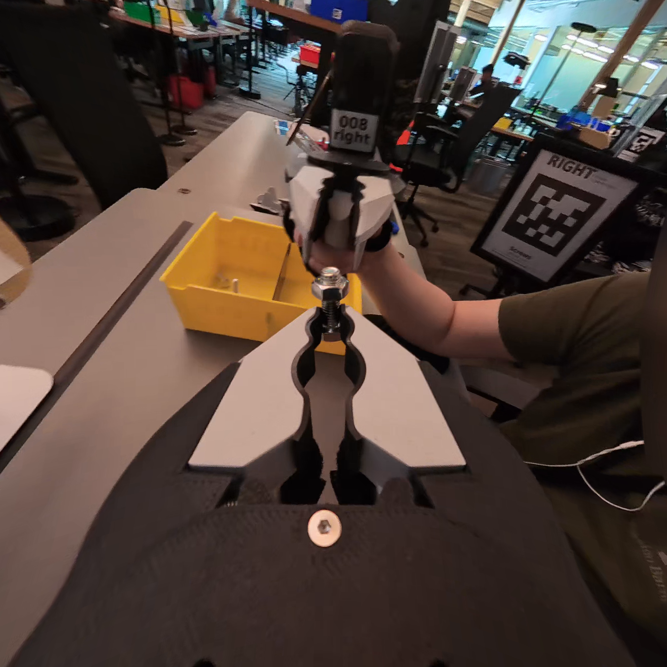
the bench near (108,324) to point (10,472) dist - 20.8 cm
the framed sign near (556,216) to the white label near (353,133) dist - 69.3 cm
point (416,340) to point (647,155) dist - 383.0 cm
point (22,357) to point (342,404) dist - 42.4 cm
